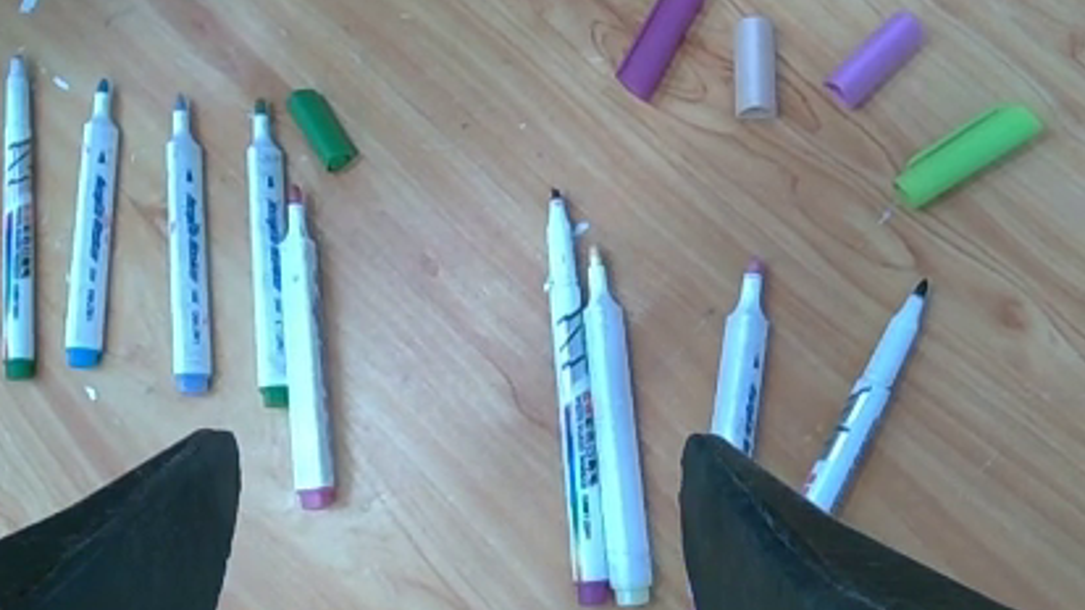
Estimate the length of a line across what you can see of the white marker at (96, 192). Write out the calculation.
Physical span ~ 11.1 cm
Endpoints: (81, 367), (107, 82)
Span in the image = sqrt((107 - 81)**2 + (367 - 82)**2) = 286 px
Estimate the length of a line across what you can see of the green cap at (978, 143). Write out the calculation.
Physical span ~ 4.2 cm
Endpoints: (899, 191), (1030, 113)
Span in the image = sqrt((1030 - 899)**2 + (191 - 113)**2) = 152 px
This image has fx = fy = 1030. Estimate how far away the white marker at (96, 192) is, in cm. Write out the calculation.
Depth = focal length * physical span / span in the image = 1030 * 11.1 / 286 = 40.0 cm
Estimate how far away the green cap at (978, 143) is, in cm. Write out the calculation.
Depth = focal length * physical span / span in the image = 1030 * 4.2 / 152 = 28.5 cm
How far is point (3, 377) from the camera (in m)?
0.395
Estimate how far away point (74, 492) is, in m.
0.380
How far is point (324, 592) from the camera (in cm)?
34.8
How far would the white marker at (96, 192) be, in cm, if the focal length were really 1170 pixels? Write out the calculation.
Depth = focal length * physical span / span in the image = 1170 * 11.1 / 286 = 45.4 cm
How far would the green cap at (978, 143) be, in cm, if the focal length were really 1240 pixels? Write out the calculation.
Depth = focal length * physical span / span in the image = 1240 * 4.2 / 152 = 34.3 cm
